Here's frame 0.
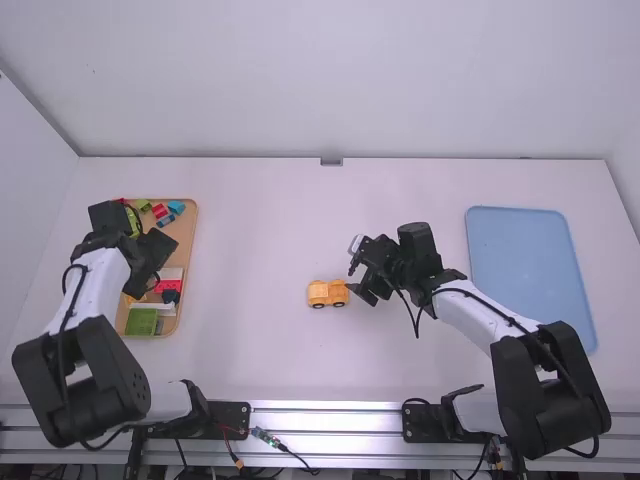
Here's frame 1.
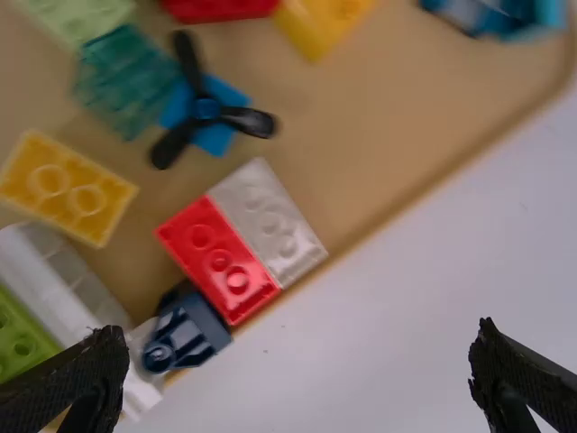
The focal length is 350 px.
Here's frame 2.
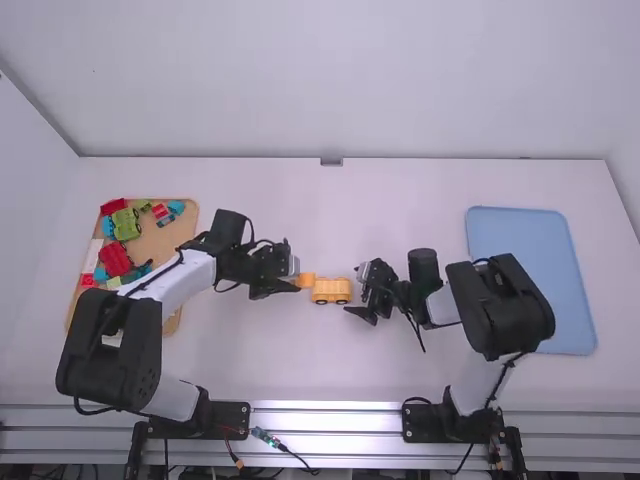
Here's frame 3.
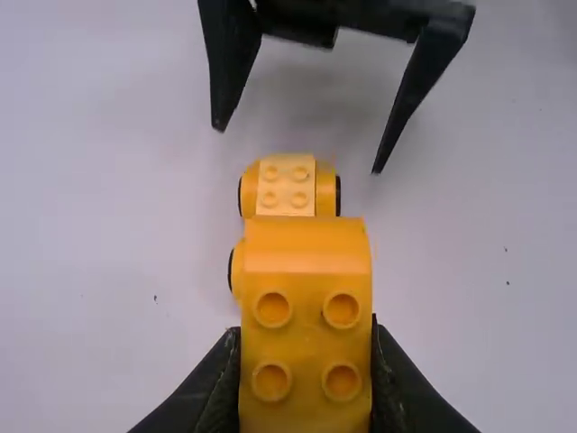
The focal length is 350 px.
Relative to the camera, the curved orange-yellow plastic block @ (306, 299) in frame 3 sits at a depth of 8.4 centimetres.
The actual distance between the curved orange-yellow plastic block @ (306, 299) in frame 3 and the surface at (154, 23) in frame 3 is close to 33.9 centimetres.
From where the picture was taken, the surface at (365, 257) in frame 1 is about 21.8 centimetres away.
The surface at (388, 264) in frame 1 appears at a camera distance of 22.3 centimetres.
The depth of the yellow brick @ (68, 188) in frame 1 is 15.4 centimetres.
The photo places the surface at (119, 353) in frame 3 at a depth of 19.9 centimetres.
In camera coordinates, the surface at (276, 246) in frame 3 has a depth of 8.9 centimetres.
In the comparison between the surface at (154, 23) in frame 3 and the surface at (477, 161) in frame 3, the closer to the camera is the surface at (477, 161) in frame 3.
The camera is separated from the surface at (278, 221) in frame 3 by 9.7 centimetres.
